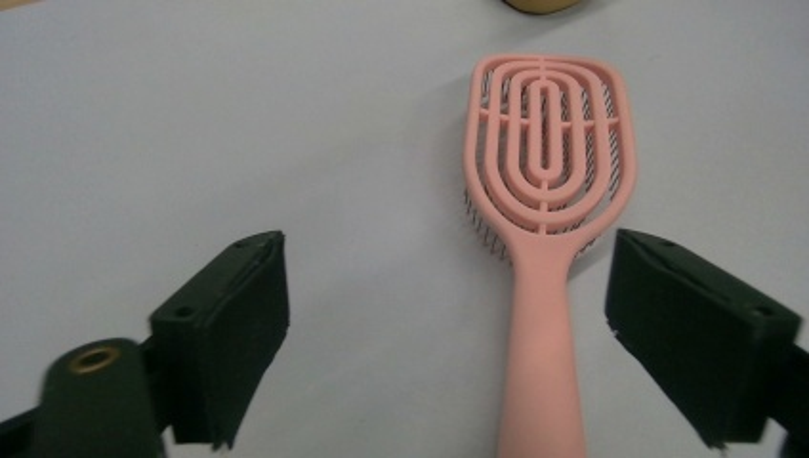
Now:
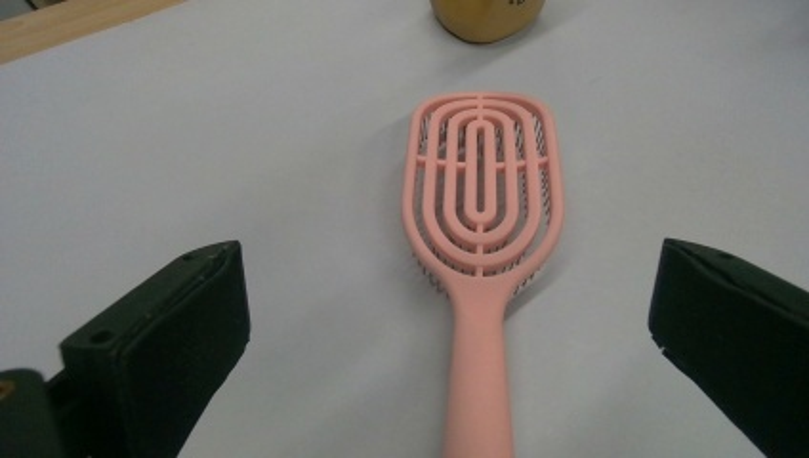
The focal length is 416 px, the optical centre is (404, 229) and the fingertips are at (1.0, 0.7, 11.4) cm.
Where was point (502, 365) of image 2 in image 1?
[568, 324]
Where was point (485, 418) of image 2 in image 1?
[553, 375]
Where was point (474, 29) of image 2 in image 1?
[530, 1]
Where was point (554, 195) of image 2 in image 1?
[625, 156]
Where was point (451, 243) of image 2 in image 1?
[514, 198]
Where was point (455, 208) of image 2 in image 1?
[518, 164]
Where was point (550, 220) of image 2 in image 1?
[620, 180]
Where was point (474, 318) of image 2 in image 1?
[537, 275]
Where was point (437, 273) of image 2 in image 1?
[499, 228]
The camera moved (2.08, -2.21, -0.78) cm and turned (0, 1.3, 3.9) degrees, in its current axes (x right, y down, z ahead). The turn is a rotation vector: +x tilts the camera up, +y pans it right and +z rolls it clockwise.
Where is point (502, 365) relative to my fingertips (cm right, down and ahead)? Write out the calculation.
In image 1: (568, 324)
Lens distortion: small
Without the rotation = (568, 324) rotated by (0, -1.3, -3.9) degrees = (563, 312)
Disparity in x = 563 - 502 = 61 px
Pixels from centre = 563 - 404 = 159 px
Depth = (focal length · move right - pixels from centre · move ahead) / disparity = (416 · 2.08 - 159 · (-0.78)) / 61 = (865.28 - (-124.02)) / 61 = 989.3 / 61 = 16.2 cm
Right of the camera = (x - centre x) · depth / focal length = (502 - 404) · 16.2 / 416 = 3.8 cm
Down from the camera = (y - centre y) · depth / focal length = (365 - 229) · 16.2 / 416 = 5.3 cm
Offset = (right, down, depth) - fingertips = (3.8, 5.3, 16.2) - (1.0, 0.7, 11.4) = (2.8, 4.6, 4.8) cm
Between the fingers? no
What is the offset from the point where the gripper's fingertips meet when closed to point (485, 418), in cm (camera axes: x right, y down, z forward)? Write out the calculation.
In image 1: (553, 375)
Lens distortion: small
Without the rotation = (553, 375) rotated by (0, -1.3, -3.9) degrees = (552, 364)
Disparity in x = 552 - 485 = 67 px
Pixels from centre = 552 - 404 = 148 px
Depth = (focal length · move right - pixels from centre · move ahead) / disparity = (416 · 2.08 - 148 · (-0.78)) / 67 = (865.28 - (-115.44)) / 67 = 980.72 / 67 = 14.6 cm
Right of the camera = (x - centre x) · depth / focal length = (485 - 404) · 14.6 / 416 = 2.8 cm
Down from the camera = (y - centre y) · depth / focal length = (418 - 229) · 14.6 / 416 = 6.6 cm
Offset = (right, down, depth) - fingertips = (2.8, 6.6, 14.6) - (1.0, 0.7, 11.4) = (1.8, 5.9, 3.2) cm
Between the fingers? no
